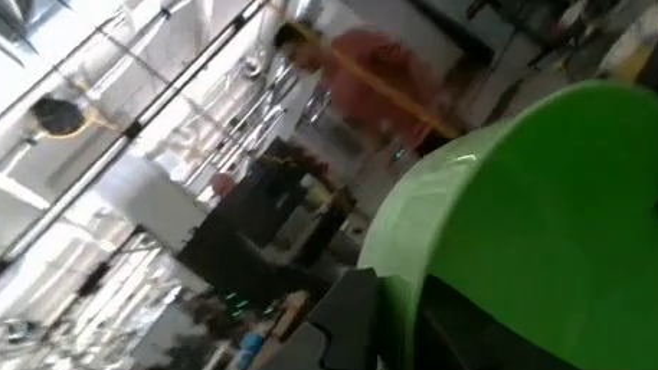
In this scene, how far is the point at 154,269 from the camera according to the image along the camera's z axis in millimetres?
3695

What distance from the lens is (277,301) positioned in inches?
111.17

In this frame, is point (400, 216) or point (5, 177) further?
point (5, 177)

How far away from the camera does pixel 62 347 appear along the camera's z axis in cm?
362.8

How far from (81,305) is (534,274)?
415.4 centimetres

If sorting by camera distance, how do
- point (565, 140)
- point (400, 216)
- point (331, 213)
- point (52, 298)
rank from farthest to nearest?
point (52, 298), point (331, 213), point (565, 140), point (400, 216)

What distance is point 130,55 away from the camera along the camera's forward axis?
3.63m

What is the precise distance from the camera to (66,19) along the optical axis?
2564 mm

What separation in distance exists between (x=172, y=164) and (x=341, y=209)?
1879 millimetres

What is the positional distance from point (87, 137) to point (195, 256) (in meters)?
1.52

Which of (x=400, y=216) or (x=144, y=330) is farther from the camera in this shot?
(x=144, y=330)

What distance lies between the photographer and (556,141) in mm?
140

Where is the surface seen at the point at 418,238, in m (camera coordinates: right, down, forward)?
(0.018, 0.011, 0.093)

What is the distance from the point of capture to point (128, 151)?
12.104ft

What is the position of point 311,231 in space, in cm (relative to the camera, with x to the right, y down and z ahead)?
(-10.1, 27.3, 274.7)

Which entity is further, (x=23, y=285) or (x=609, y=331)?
(x=23, y=285)

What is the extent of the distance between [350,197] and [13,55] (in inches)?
76.82

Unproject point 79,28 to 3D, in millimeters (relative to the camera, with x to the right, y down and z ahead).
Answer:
(-1450, -913, 2732)

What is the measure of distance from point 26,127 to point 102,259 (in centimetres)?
113.7

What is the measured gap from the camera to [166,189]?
11.691 feet

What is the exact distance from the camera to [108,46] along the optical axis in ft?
11.28

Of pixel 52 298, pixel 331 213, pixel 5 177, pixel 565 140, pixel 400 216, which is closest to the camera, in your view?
pixel 400 216
